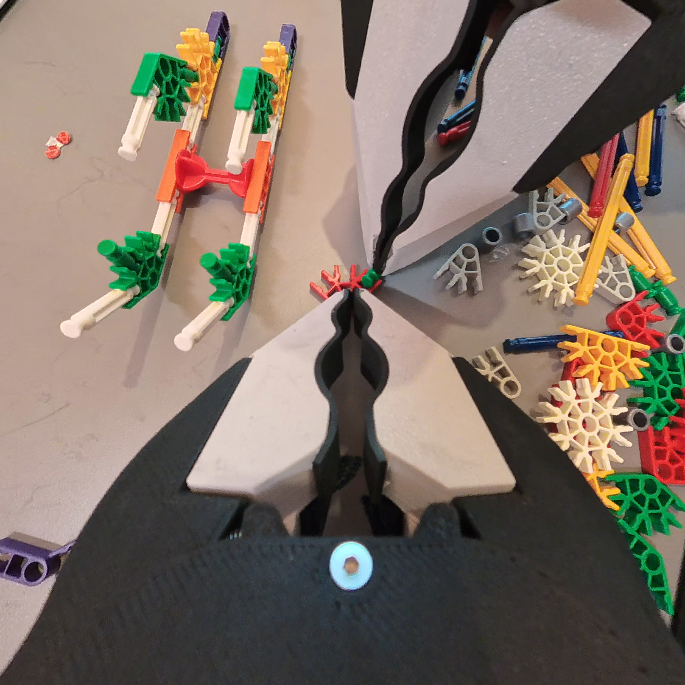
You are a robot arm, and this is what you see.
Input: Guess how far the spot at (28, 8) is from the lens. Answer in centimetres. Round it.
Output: 18 centimetres.
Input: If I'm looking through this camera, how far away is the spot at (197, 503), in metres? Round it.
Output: 0.06 metres.
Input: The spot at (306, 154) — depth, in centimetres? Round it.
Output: 17 centimetres.
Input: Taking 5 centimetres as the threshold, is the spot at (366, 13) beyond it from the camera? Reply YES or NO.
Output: YES.
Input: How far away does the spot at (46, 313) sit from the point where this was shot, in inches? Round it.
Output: 6 inches.
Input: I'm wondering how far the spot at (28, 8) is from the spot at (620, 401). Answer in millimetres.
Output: 358 millimetres.
